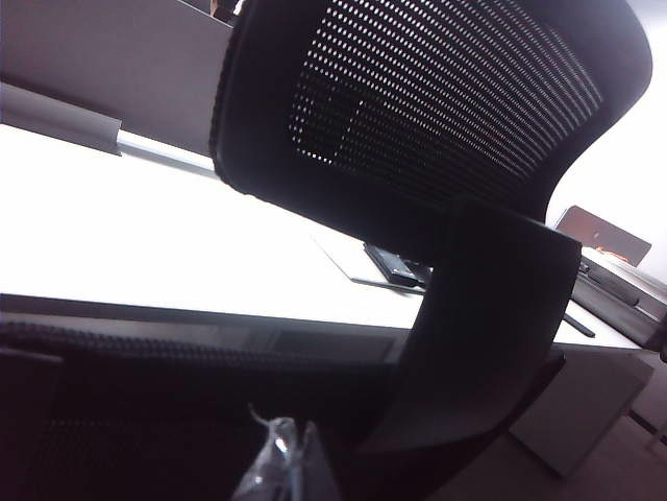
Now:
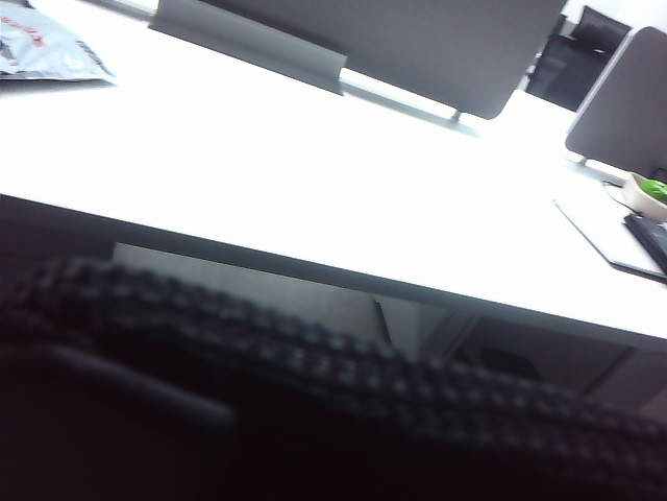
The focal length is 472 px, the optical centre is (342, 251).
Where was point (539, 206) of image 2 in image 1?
[300, 241]
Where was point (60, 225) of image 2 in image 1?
out of view
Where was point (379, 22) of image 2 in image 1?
[149, 92]
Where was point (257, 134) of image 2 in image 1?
[33, 196]
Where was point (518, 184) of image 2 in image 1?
[284, 225]
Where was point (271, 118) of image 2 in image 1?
[46, 180]
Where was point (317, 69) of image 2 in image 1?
[91, 132]
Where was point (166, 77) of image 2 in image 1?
out of view
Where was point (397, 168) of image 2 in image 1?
[175, 219]
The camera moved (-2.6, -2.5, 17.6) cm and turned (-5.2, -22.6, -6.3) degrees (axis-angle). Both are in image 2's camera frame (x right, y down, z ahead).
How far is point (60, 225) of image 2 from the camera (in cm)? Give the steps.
In image 1: out of view, so can't triangulate
Depth by eye ≈ 42.1 cm
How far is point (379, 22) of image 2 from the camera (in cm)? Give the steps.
In image 1: (149, 92)
Lens distortion: small
Corrected for the turn = (149, 92) rotated by (5.2, 22.6, 6.3) degrees = (361, 46)
Disparity in y = 46 − 22 = 24 px
Pixels from centre = 46 − 251 = -205 px
Depth = (focal length × move down − pixels from centre × move ahead) / disparity = (472 × (-2.5) − (-205) × 17.6) / 24 = (-1180 − (-3608)) / 24 = 2428 / 24 = 101.2 cm
